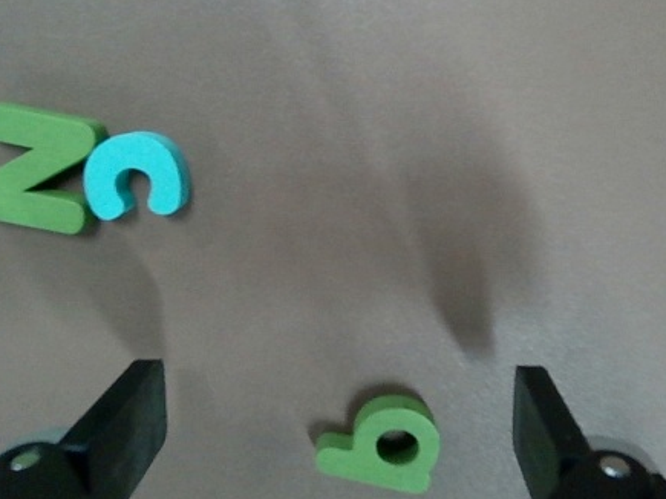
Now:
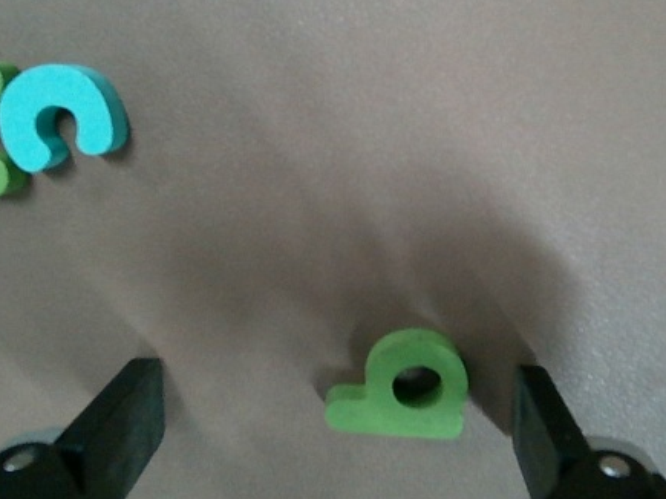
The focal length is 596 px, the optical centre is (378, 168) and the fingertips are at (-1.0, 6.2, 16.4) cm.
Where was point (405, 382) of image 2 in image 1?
[387, 441]
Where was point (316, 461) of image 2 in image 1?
[299, 494]
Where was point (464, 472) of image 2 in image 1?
out of view
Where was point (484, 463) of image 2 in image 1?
out of view
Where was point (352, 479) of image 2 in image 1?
out of view
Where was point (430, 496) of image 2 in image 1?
out of view
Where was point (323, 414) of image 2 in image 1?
[314, 457]
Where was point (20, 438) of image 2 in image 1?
[27, 437]
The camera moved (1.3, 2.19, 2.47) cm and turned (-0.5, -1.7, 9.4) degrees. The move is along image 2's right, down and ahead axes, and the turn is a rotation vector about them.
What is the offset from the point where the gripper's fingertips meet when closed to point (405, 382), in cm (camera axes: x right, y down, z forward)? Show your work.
In image 1: (387, 441)
Lens distortion: small
Without the rotation = (387, 441) rotated by (0.5, 1.7, -9.4) degrees = (449, 429)
Disparity in y = 429 - 382 = 47 px
Pixels from centre = 429 - 168 = 261 px
Depth = (focal length × move down - pixels from centre × move ahead) / disparity = (596 × 2.19 - 261 × 2.47) / 47 = (1305.24 - 644.67) / 47 = 660.57 / 47 = 14.1 cm
Right of the camera = (x - centre x) × depth / focal length = (405 - 378) × 14.1 / 596 = 0.6 cm
Down from the camera = (y - centre y) × depth / focal length = (382 - 168) × 14.1 / 596 = 5.1 cm
Offset = (right, down, depth) - fingertips = (0.6, 5.1, 14.1) - (-1.0, 6.2, 16.4) = (1.6, -1.1, -2.3) cm
Between the fingers? maybe
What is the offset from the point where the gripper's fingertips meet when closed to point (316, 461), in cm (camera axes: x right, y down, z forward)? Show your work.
In image 1: (299, 494)
Lens distortion: small
Without the rotation = (299, 494) rotated by (0.5, 1.7, -9.4) degrees = (371, 494)
Disparity in x = 371 - 316 = 55 px
Pixels from centre = 371 - 378 = -7 px
Depth = (focal length × move right - pixels from centre × move ahead) / disparity = (596 × 1.3 - (-7) × 2.47) / 55 = (774.8 - (-17.29)) / 55 = 792.09 / 55 = 14.4 cm
Right of the camera = (x - centre x) × depth / focal length = (316 - 378) × 14.4 / 596 = -1.5 cm
Down from the camera = (y - centre y) × depth / focal length = (461 - 168) × 14.4 / 596 = 7.1 cm
Offset = (right, down, depth) - fingertips = (-1.5, 7.1, 14.4) - (-1.0, 6.2, 16.4) = (-0.5, 0.9, -2.0) cm
Between the fingers? yes
